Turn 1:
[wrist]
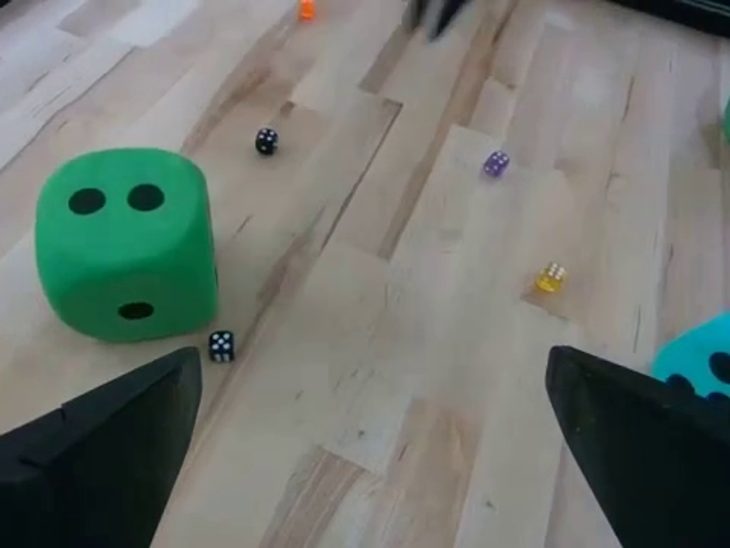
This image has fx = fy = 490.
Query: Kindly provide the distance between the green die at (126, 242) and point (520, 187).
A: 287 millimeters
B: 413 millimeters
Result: A
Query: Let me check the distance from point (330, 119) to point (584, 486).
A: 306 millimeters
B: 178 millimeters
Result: A
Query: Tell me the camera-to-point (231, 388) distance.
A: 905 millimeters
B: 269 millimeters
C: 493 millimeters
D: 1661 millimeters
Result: B
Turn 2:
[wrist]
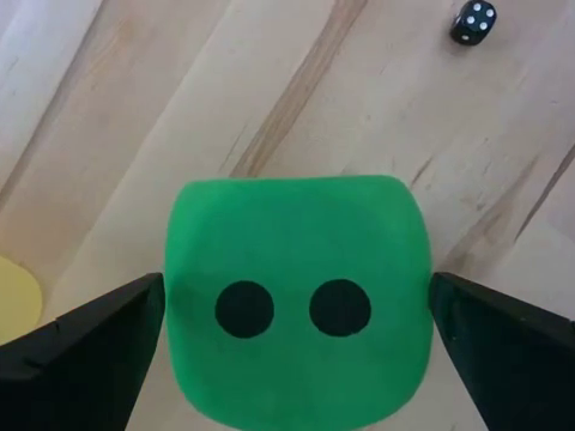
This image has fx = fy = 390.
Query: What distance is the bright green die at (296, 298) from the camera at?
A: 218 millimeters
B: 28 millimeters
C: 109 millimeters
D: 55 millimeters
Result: C
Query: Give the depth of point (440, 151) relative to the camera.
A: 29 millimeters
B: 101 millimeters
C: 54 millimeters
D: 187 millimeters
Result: D
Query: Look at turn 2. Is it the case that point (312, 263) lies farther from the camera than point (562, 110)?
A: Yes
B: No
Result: B
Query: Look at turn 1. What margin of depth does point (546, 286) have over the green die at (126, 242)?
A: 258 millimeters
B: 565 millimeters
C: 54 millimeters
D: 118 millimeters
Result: D
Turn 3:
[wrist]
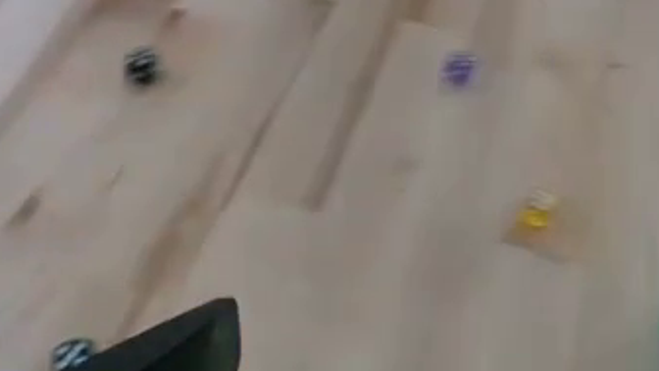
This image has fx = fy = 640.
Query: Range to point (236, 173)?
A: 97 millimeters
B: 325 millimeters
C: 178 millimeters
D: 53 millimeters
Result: B
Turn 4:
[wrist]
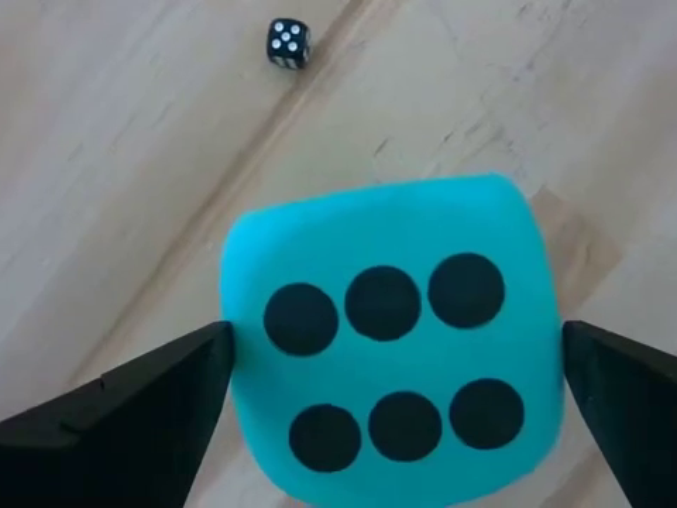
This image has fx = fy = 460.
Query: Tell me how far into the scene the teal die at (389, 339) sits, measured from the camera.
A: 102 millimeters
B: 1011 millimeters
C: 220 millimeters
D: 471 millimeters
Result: A
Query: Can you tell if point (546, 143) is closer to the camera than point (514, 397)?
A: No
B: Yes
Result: A
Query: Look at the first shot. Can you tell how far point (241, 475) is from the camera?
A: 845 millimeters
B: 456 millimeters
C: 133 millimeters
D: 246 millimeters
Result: D
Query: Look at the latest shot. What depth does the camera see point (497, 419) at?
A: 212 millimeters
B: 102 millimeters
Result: B
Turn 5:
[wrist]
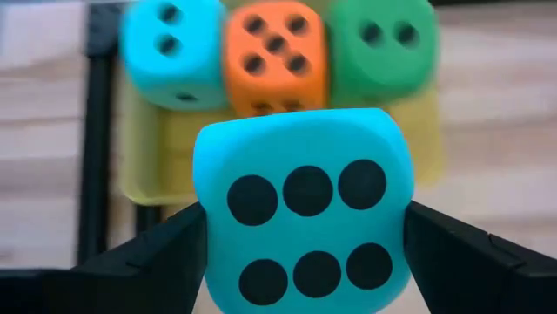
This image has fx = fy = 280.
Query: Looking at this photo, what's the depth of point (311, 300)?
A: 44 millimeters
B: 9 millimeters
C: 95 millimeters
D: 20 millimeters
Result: C
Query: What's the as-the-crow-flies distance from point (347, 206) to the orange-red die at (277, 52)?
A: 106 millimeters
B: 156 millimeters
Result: B
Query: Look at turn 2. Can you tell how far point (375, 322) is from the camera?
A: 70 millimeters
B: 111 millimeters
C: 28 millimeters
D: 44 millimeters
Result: B
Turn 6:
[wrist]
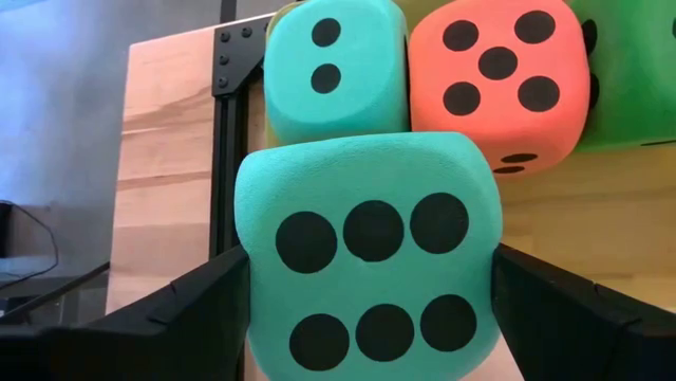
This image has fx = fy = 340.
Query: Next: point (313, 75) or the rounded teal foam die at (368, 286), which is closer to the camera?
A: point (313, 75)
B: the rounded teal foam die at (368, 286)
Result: B
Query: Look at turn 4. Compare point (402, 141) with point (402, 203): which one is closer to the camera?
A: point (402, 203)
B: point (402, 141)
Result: A
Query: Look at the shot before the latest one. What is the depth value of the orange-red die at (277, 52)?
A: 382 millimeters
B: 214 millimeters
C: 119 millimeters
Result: B
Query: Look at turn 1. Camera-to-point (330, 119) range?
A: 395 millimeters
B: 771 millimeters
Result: A
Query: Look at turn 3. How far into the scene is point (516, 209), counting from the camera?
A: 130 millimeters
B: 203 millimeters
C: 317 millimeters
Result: C
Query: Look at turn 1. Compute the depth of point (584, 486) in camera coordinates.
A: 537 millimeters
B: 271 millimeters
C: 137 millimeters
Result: B
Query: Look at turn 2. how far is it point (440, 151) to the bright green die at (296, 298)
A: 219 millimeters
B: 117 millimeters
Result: B
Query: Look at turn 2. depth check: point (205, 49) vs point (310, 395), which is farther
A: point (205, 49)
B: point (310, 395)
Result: A
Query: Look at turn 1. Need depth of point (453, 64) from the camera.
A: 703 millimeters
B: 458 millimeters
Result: B
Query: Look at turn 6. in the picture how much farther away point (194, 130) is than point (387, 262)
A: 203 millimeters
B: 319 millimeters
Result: A
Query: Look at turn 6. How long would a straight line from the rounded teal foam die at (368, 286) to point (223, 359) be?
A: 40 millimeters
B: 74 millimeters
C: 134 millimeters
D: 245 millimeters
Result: A
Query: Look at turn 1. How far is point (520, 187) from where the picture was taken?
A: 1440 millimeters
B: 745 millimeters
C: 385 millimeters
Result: C
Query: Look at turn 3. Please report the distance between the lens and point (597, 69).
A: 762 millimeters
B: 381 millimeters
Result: B
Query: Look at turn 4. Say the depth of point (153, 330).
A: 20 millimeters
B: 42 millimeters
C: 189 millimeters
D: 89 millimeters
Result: C
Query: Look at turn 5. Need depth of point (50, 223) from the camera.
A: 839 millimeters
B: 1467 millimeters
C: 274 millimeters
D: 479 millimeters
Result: C
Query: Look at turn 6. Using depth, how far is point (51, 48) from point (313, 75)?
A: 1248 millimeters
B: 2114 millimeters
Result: B
